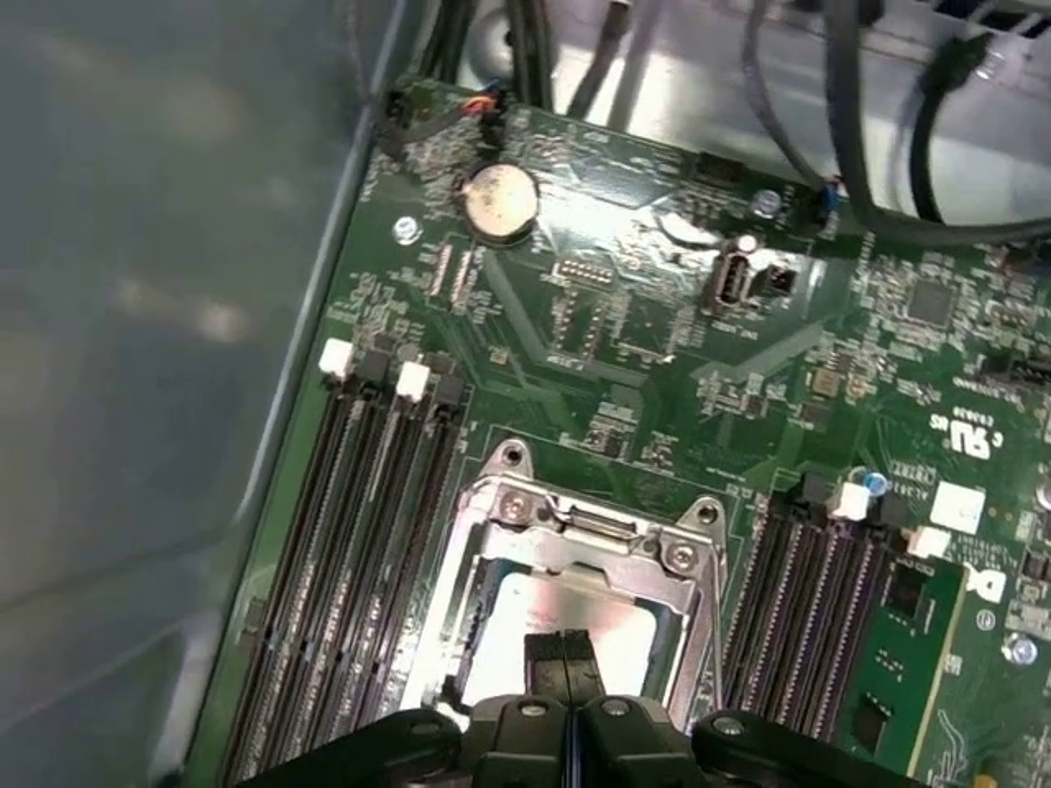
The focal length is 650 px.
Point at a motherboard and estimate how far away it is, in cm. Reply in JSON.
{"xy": [626, 394], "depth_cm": 18.1}
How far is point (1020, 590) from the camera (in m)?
0.178
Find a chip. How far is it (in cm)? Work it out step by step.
Position in the image: (931, 296)
Endpoints: (925, 323), (937, 282)
Span in the image = √((937 − 925)² + (323 − 282)²) = 43 px
Actual span ≈ 1.2 cm
Depth = focal length × actual span ÷ span in the image = 650 × 1.2 ÷ 43 = 18.1 cm
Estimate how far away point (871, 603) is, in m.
0.172
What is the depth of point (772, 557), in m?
0.175
